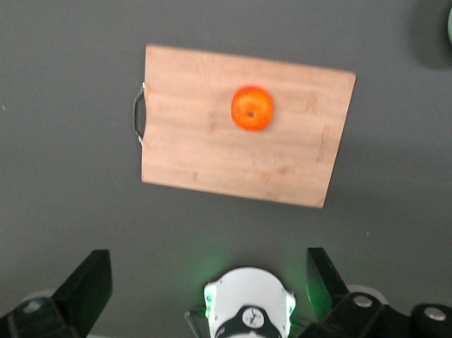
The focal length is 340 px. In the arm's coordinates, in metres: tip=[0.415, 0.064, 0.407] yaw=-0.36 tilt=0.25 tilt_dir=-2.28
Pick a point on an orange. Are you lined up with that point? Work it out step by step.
Orange: at (252, 103)
Where the gripper would land: (244, 111)
Error right in the image: about 0.012 m
Error up in the image: about 0.013 m
Image right, in the arm's axes = (cos(yaw), sin(yaw)) = (cos(-0.36), sin(-0.36)) = (0.936, -0.352)
Image up, in the arm's axes = (-sin(yaw), cos(yaw)) = (0.352, 0.936)
Move = error right * image right + error up * image up = 0.012 * (0.936, -0.352) + 0.013 * (0.352, 0.936) = (0.016, 0.008) m
Goal = tip + move = (0.415, 0.064) + (0.016, 0.008) = (0.431, 0.072) m
Distance to move = sqrt(0.016^2 + 0.008^2) = 0.018 m
Lined up (within 0.02 m)? 0.018 < 0.02, so yes
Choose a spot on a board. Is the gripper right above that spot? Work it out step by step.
Board: at (195, 148)
Where the gripper would land: (244, 111)
Error right in the image: about -0.088 m
Error up in the image: about -0.077 m
Image right, in the arm's axes = (cos(yaw), sin(yaw)) = (cos(-0.36), sin(-0.36)) = (0.936, -0.352)
Image up, in the arm's axes = (-sin(yaw), cos(yaw)) = (0.352, 0.936)
Move = error right * image right + error up * image up = -0.088 * (0.936, -0.352) + (-0.077) * (0.352, 0.936) = (-0.109, -0.041) m
Goal = tip + move = (0.415, 0.064) + (-0.109, -0.041) = (0.306, 0.023) m
Distance to move = sqrt((-0.109)^2 + (-0.041)^2) = 0.116 m
Lined up (within 0.02 m)? 0.116 >= 0.02, so no
